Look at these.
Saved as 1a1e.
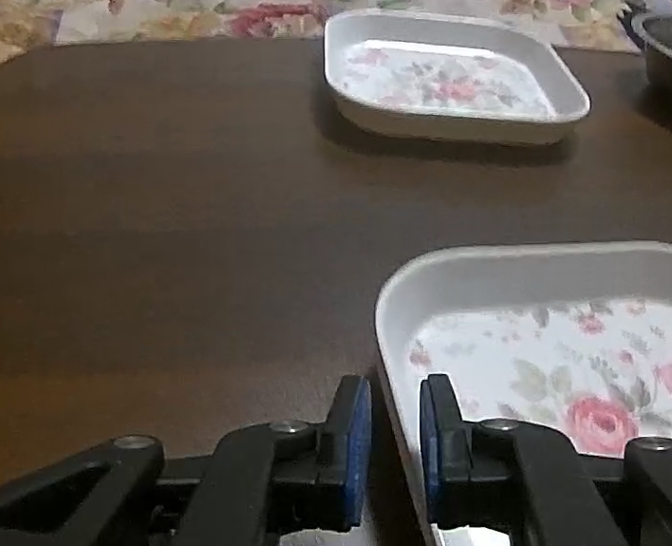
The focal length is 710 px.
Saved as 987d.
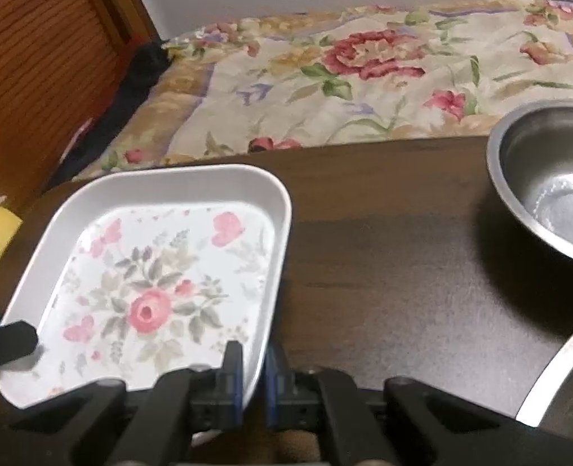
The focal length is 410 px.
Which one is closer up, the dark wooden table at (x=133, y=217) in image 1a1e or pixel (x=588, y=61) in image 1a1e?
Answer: dark wooden table at (x=133, y=217) in image 1a1e
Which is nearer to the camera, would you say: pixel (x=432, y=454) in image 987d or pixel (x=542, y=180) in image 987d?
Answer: pixel (x=432, y=454) in image 987d
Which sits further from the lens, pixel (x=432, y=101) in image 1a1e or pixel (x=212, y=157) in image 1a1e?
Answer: pixel (x=432, y=101) in image 1a1e
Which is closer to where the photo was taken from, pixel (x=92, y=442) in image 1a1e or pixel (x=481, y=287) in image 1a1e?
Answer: pixel (x=92, y=442) in image 1a1e
